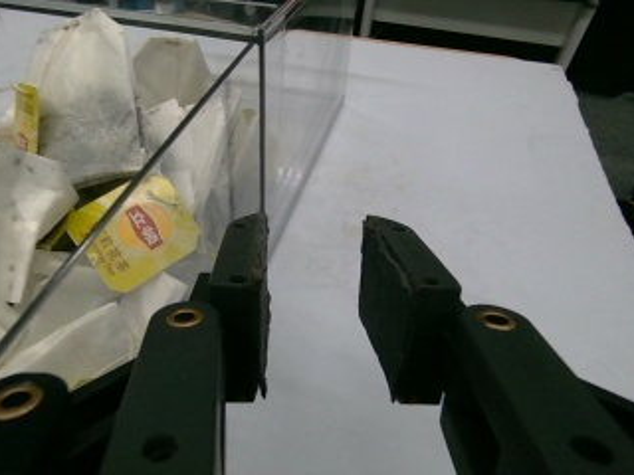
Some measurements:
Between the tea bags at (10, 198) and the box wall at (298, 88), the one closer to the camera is the tea bags.
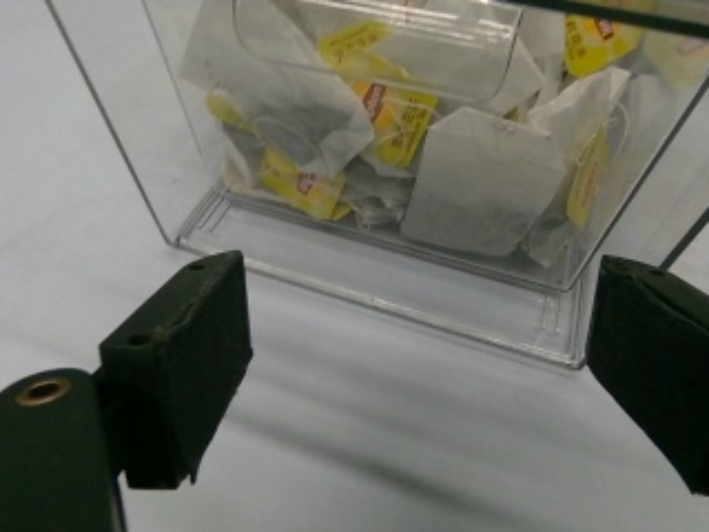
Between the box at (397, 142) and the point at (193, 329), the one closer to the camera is the point at (193, 329).
